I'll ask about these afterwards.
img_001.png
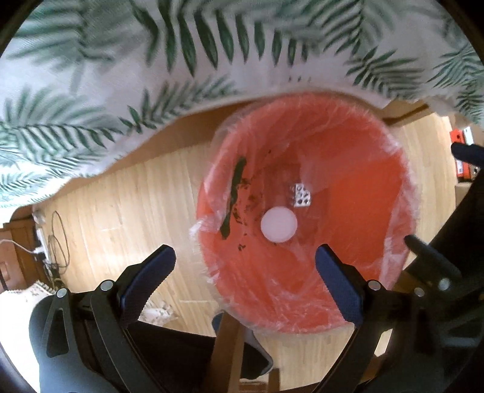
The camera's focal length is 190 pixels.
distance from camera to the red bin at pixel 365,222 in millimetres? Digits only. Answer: 269
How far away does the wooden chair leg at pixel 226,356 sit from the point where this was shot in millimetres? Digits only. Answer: 229
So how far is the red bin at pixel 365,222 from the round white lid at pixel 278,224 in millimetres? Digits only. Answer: 179
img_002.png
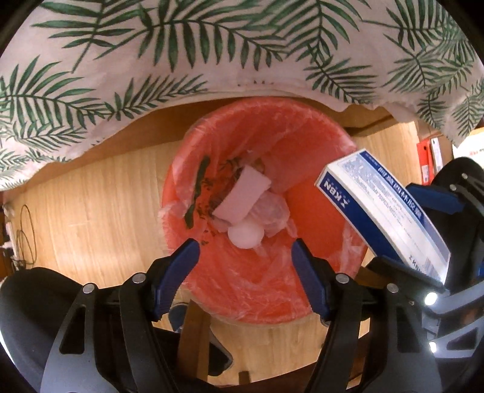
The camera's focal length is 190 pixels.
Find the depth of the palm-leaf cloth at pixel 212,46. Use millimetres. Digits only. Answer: 100
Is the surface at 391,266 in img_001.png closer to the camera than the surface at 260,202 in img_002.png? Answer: Yes.
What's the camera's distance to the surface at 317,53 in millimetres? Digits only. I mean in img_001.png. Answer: 95
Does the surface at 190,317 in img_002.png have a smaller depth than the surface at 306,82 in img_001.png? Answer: No.
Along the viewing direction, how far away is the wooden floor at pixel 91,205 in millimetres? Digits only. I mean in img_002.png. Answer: 450
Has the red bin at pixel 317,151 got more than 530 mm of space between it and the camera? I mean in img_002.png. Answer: No.
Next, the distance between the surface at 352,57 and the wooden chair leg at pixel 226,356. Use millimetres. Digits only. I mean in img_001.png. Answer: 415
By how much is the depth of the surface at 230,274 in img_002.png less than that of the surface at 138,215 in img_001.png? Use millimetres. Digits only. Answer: 229
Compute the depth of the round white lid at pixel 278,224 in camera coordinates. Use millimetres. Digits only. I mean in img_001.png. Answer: 383
